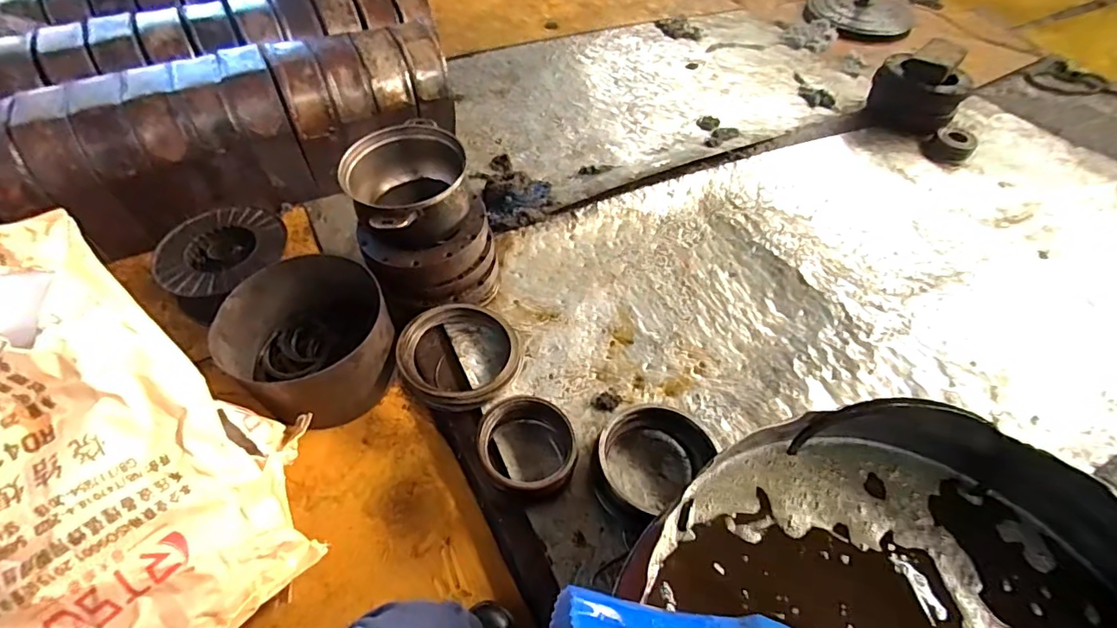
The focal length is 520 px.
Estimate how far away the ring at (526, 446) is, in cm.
81.1
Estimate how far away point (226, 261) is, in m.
0.959
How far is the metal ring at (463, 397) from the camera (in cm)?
90.9
